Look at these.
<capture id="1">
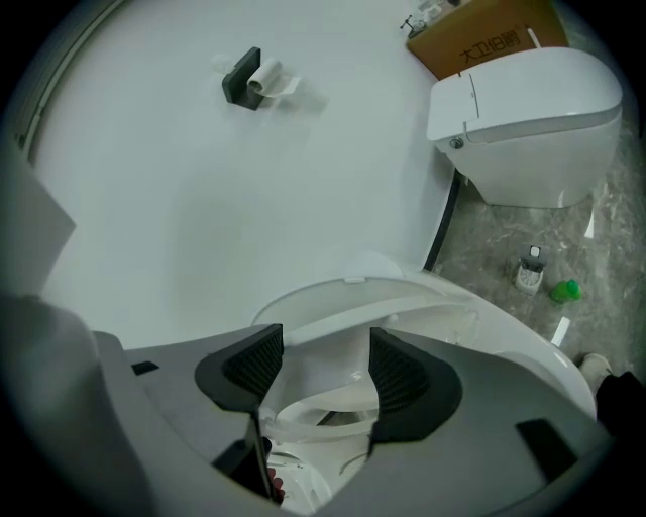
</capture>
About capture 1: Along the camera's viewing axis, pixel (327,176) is 452 millimetres out.
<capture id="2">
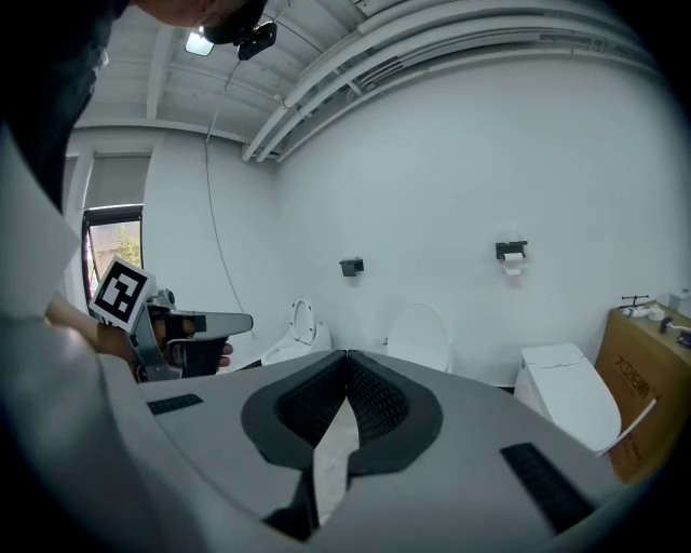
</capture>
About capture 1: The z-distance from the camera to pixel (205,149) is 320 millimetres.
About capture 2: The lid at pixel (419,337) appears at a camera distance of 827 millimetres.
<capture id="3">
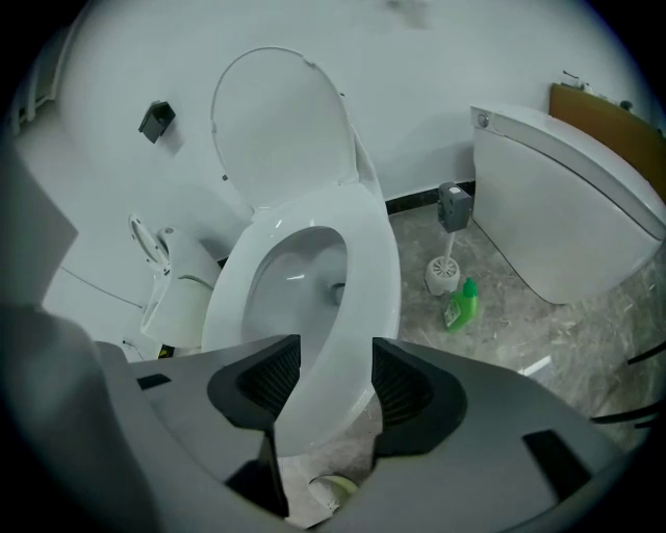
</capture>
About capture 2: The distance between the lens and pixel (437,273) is 1012 millimetres.
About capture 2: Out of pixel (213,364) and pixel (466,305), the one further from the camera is pixel (466,305).
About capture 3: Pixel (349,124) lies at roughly 281 millimetres from the camera.
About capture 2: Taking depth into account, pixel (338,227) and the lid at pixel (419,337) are 1116 millimetres apart.
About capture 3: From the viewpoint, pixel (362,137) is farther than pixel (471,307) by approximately 279 millimetres.
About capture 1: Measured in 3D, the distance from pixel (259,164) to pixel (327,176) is 207 millimetres.
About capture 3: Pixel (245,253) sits 332 millimetres from the camera.
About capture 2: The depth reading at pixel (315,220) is 1642 millimetres.
